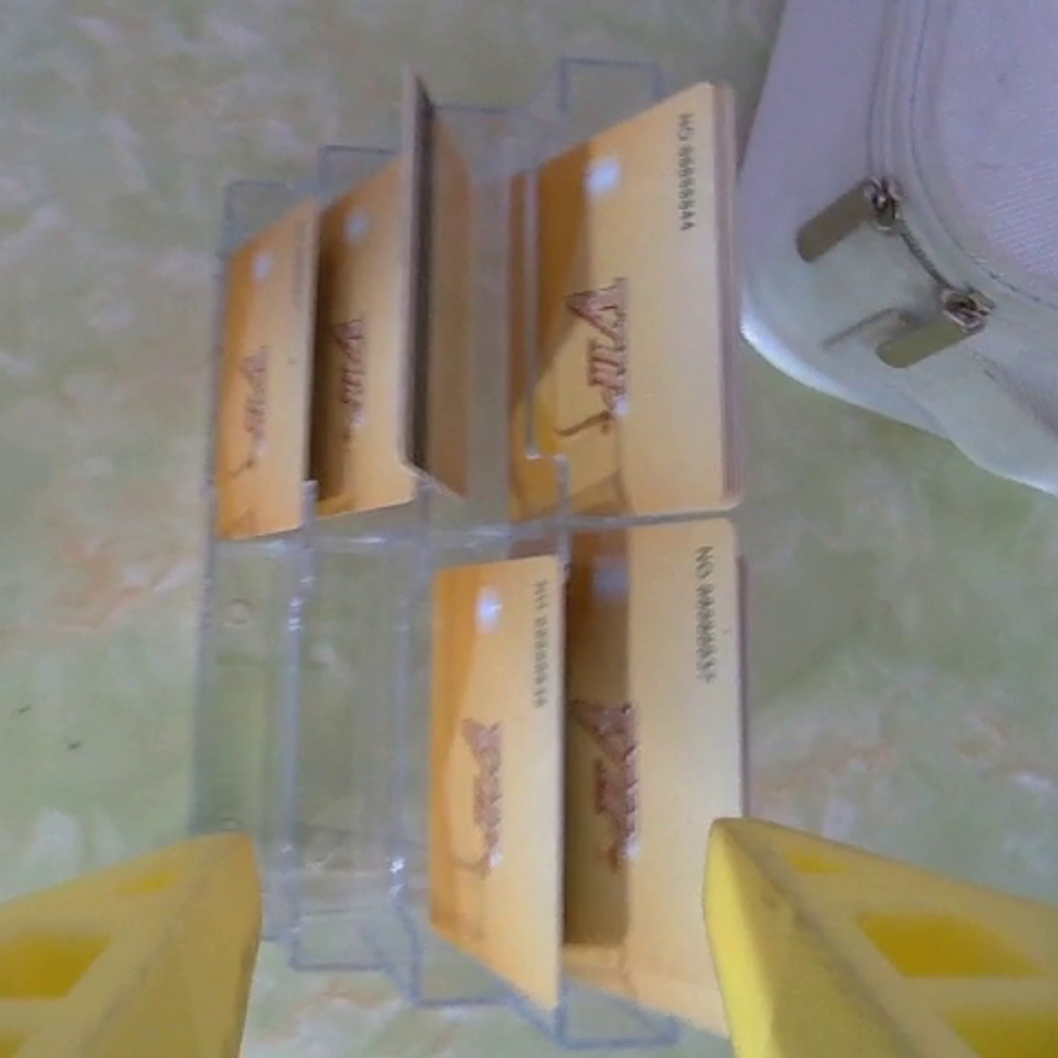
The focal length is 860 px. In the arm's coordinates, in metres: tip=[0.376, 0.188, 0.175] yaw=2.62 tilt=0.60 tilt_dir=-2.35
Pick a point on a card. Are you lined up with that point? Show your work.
Card: at (494, 693)
Going straight down, the gripper lands at: (388, 734)
Error right in the image ≈ 0.018 m
Error up in the image ≈ 0.014 m
Image right, in the arm's axes = (cos(yaw), sin(yaw)) = (cos(2.62), sin(2.62)) = (-0.867, 0.498)
Image up, in the arm's axes = (-sin(yaw), cos(yaw)) = (-0.498, -0.867)
Move = error right × image right + error up × image up = 0.018 × (-0.867, 0.498) + 0.014 × (-0.498, -0.867) = (-0.023, -0.003) m
New position = tip + move = (0.376, 0.188) + (-0.023, -0.003) = (0.353, 0.185) m
Length of the move = √((-0.023)² + (-0.003)²) = 0.023 m
Lined up (within 0.02 m)? 0.023 ≥ 0.02, so no
